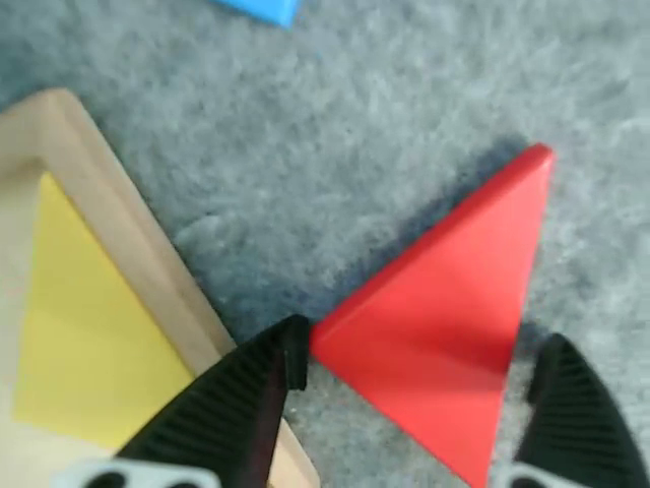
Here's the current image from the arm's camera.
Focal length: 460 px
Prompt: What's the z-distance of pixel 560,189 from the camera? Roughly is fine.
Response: 4 in

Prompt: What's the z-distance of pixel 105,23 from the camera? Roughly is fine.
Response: 3 in

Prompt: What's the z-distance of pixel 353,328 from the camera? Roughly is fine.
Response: 4 in

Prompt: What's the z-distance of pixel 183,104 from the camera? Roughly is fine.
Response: 4 in

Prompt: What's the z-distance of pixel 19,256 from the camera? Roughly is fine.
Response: 4 in

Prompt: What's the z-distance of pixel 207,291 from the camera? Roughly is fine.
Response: 4 in

